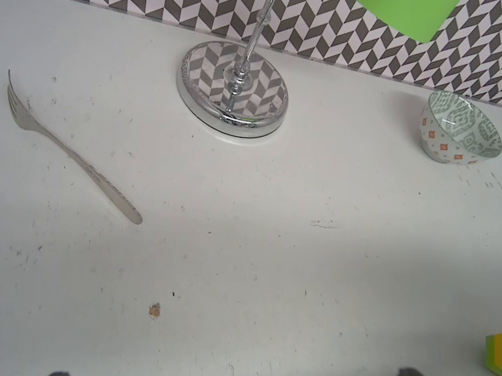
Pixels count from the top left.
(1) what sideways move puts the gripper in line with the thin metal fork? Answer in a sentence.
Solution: The horizontal offset in the image from the tool tip to the thin metal fork is 17.5 centimeters left.
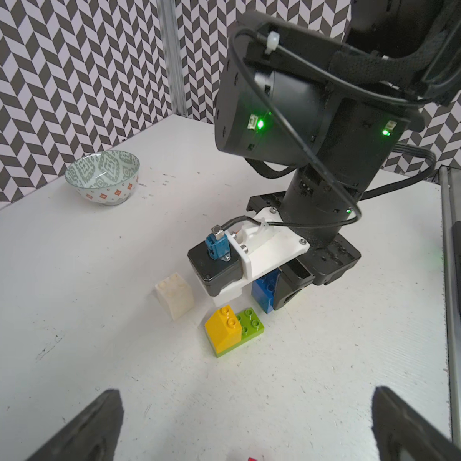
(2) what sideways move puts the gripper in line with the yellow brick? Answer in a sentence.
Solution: The horizontal offset in the image from the tool tip to the yellow brick is 0.8 centimeters left.
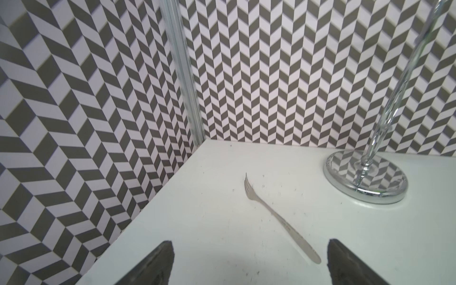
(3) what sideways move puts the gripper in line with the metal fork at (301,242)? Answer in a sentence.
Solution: The horizontal offset in the image from the tool tip to the metal fork is 8.8 centimeters right.
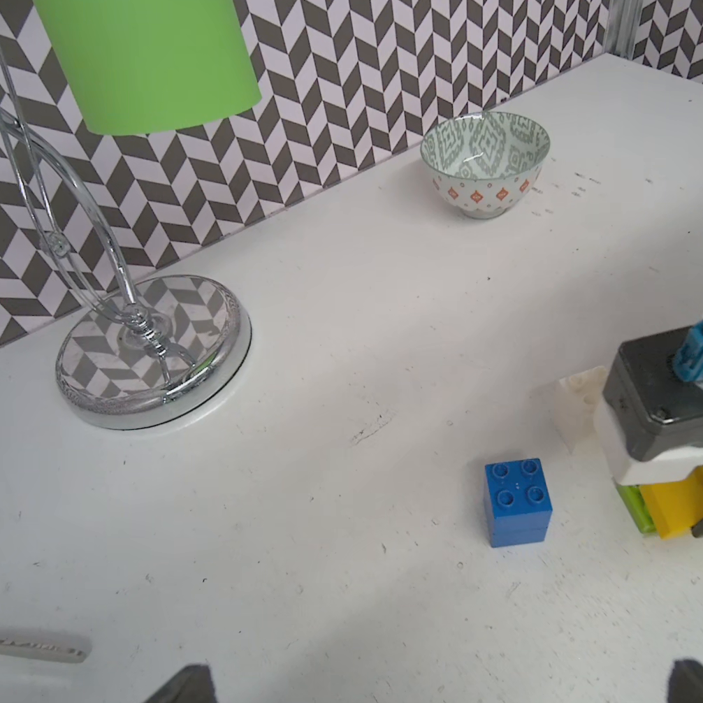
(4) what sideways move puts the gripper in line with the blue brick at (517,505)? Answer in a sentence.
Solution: The horizontal offset in the image from the tool tip to the blue brick at (517,505) is 5.6 centimeters right.
